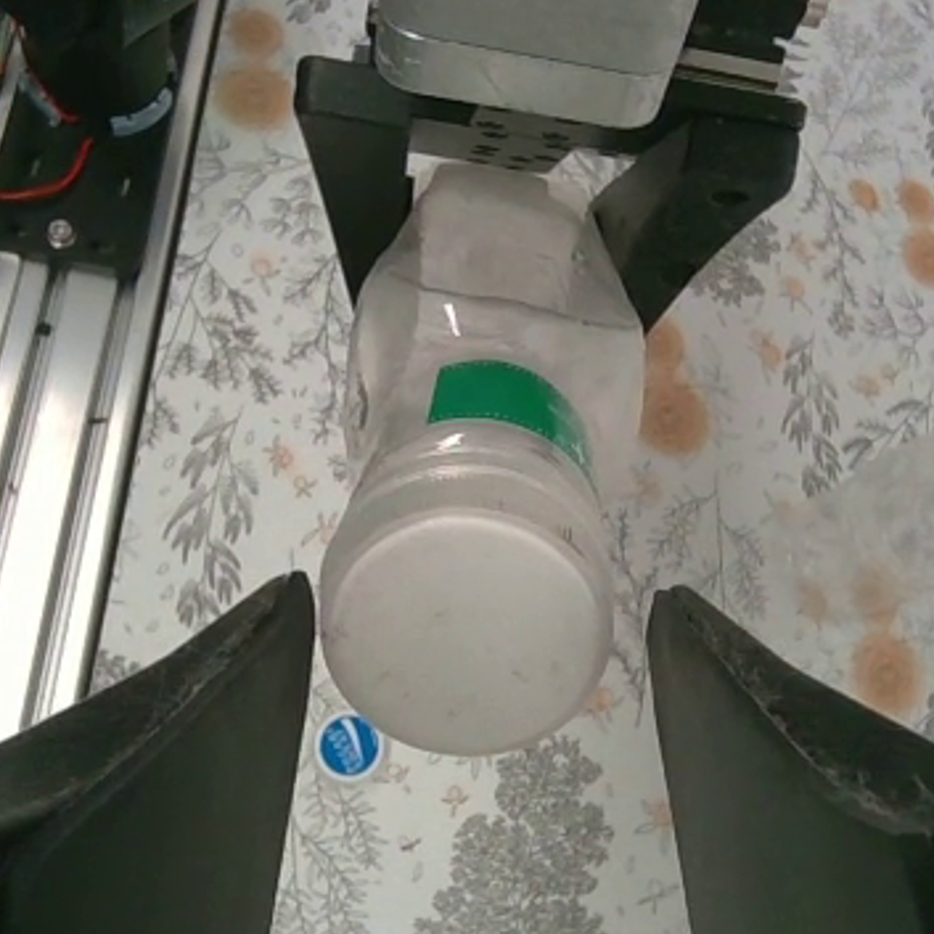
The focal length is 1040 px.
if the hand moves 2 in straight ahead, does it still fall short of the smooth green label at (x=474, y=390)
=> no
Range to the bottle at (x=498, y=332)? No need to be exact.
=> 8 in
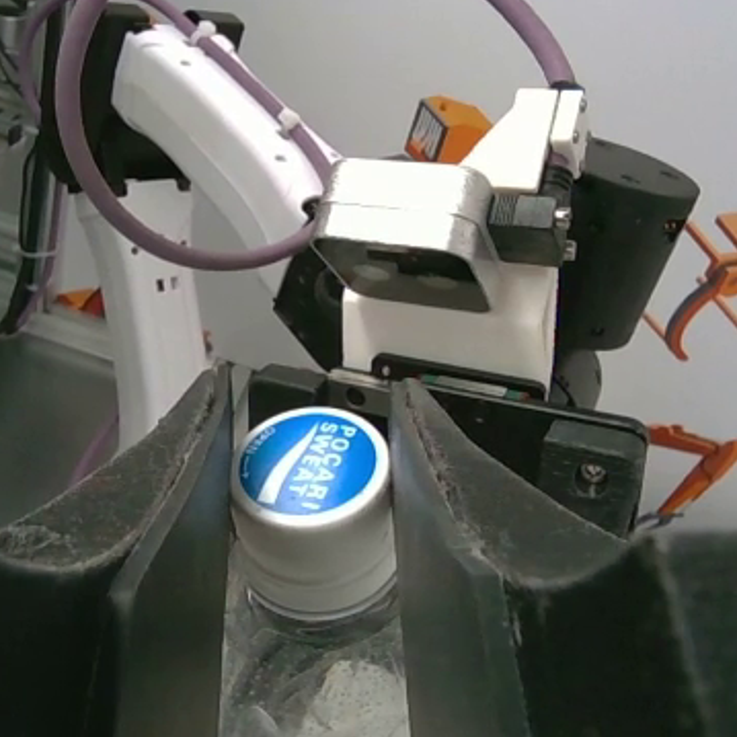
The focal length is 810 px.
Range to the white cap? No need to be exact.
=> 5 in
